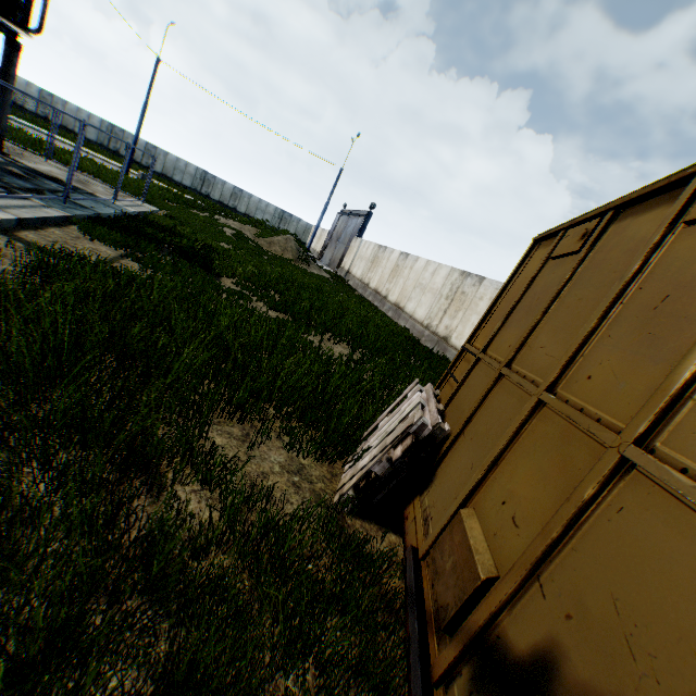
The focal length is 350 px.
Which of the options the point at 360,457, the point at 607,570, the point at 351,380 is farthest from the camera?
the point at 351,380

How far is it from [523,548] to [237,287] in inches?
388

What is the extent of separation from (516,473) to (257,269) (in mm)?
12252

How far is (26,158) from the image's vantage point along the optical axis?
43.8 feet

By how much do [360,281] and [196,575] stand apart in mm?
24649

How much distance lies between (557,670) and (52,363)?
4118 millimetres

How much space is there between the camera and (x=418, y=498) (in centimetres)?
335

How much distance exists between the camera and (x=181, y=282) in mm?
7734

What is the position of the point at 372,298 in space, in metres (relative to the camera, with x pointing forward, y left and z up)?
(22.64, -1.59, 3.22)

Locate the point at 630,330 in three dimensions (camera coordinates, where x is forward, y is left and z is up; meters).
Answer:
(1.93, -1.56, 0.10)

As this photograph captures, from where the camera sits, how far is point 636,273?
83.9 inches

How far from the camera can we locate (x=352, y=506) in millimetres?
3426

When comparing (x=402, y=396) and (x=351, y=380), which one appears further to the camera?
(x=351, y=380)

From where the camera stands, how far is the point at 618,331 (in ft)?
6.61

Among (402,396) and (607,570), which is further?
(402,396)

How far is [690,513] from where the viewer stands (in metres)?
1.15

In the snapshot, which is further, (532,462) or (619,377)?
(532,462)

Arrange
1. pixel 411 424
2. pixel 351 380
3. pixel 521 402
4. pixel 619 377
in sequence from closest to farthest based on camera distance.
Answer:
pixel 619 377 → pixel 521 402 → pixel 411 424 → pixel 351 380

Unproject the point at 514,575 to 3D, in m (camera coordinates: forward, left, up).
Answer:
(1.63, -0.78, -1.07)

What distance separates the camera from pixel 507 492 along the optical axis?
2.13m

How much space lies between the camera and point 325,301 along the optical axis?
12.0 m

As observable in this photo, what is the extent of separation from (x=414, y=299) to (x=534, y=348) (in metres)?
15.2

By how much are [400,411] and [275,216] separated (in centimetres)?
5134
